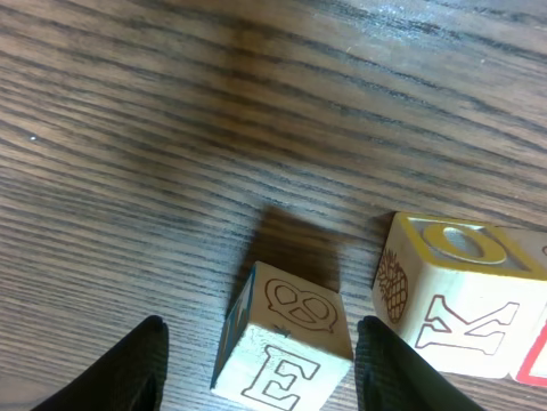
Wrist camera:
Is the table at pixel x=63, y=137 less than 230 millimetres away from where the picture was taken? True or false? True.
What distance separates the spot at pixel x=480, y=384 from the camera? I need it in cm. 13.7 centimetres.
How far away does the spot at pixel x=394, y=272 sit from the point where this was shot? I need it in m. 0.103 metres.
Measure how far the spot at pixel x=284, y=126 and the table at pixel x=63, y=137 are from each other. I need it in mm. 65 millimetres.
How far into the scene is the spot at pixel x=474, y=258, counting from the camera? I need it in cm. 9.1 centimetres.
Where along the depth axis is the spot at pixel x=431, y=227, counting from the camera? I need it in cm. 10.4 centimetres.
